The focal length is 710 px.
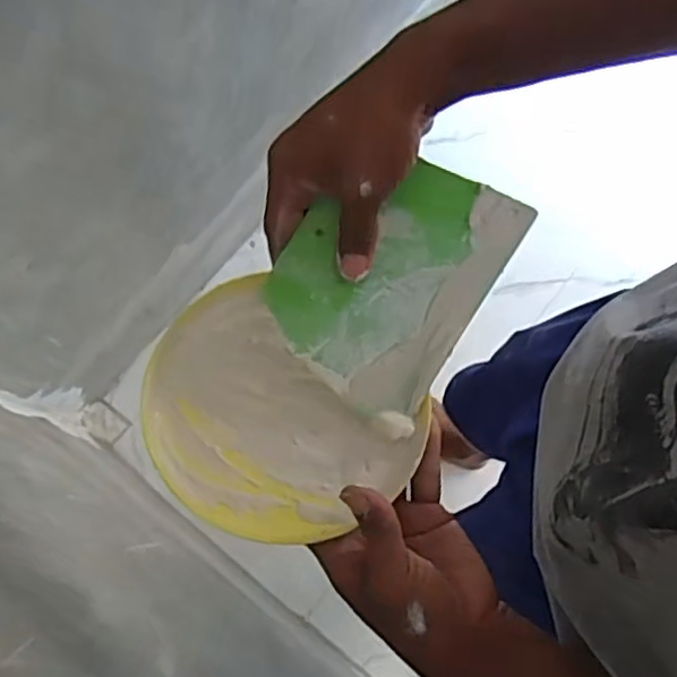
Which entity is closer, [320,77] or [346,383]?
[346,383]

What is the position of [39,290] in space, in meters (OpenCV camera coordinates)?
(-0.364, -0.058, 0.859)

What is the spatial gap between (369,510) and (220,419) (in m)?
0.118

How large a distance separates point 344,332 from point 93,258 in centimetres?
59.2

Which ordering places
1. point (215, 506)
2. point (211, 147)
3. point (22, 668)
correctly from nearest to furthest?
point (22, 668), point (215, 506), point (211, 147)

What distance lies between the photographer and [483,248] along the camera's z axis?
45.2 centimetres

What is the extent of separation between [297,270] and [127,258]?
0.661m

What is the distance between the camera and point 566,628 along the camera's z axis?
46.0 cm

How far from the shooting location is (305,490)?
1.460ft

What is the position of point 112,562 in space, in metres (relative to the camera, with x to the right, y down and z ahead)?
(-0.220, 0.217, 0.687)

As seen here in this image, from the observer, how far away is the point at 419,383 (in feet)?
1.509

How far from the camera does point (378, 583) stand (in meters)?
0.400

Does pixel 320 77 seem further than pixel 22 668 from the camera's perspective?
Yes

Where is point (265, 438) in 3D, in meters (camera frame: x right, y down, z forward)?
(-0.047, 0.064, 0.454)

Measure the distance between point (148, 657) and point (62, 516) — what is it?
229mm

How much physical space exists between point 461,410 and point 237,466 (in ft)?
2.122

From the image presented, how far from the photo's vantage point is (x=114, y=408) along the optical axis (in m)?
1.366

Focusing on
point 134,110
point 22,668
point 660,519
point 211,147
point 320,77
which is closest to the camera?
point 660,519

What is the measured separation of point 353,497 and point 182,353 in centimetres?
15.4

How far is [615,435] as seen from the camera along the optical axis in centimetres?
40.4

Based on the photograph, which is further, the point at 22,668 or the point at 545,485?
the point at 545,485

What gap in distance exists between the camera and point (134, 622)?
57.7cm

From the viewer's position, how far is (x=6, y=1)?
1.708 feet
